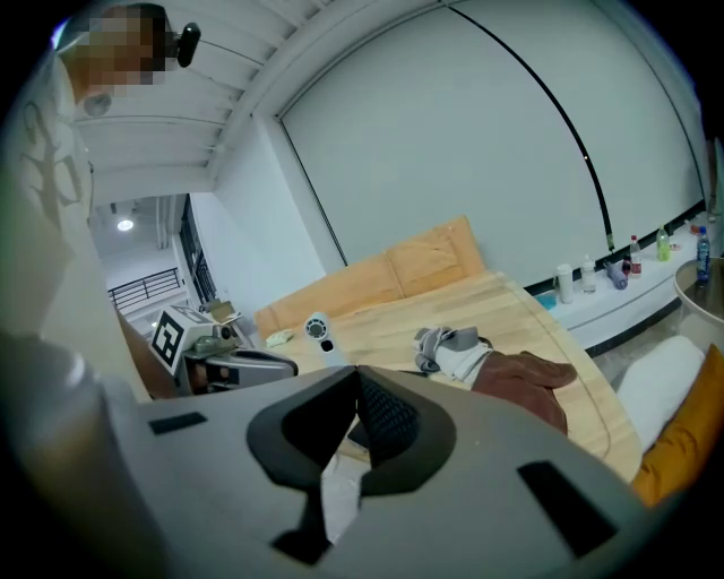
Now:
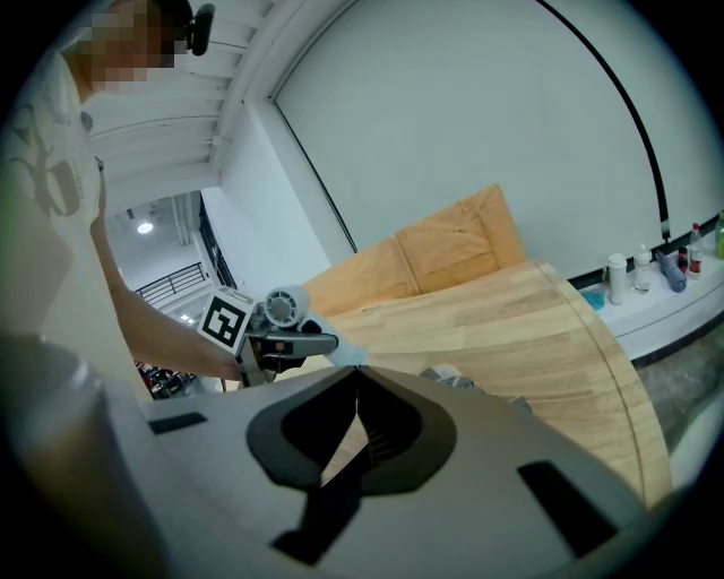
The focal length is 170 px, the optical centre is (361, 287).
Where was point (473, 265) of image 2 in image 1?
[445, 274]
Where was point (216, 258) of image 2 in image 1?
[195, 265]
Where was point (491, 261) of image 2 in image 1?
[459, 271]
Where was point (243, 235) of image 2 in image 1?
[234, 243]
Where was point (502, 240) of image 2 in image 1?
[467, 256]
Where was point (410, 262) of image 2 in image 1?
[396, 273]
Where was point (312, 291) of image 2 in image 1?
[310, 298]
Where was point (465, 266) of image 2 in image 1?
[439, 275]
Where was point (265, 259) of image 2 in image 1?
[255, 267]
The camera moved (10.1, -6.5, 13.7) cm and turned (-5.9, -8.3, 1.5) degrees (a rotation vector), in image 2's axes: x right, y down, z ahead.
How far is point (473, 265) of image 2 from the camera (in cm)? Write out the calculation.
In image 1: (445, 274)
Lens distortion: too large to triangulate
Estimated depth ~ 53.4 cm
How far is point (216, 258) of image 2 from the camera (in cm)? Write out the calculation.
In image 1: (195, 265)
Lens distortion: too large to triangulate
Estimated depth ~ 393.1 cm
